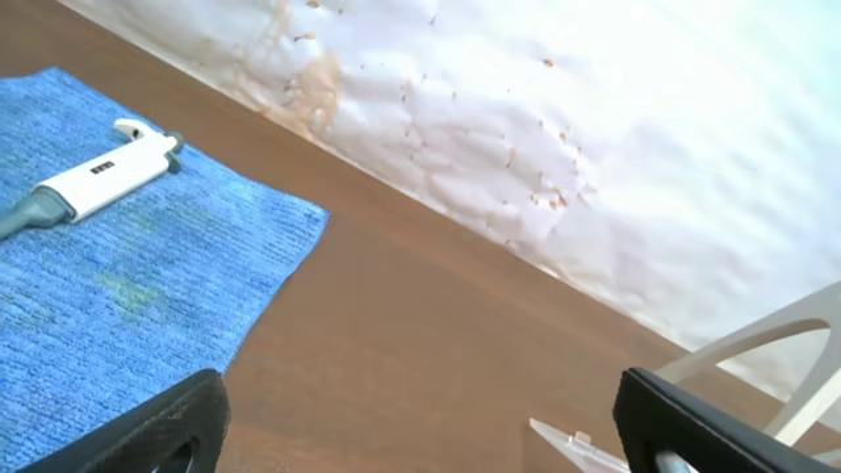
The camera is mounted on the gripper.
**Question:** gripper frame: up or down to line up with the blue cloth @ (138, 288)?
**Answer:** down

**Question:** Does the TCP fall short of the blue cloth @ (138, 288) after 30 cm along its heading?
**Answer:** nope

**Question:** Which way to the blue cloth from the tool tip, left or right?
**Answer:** left

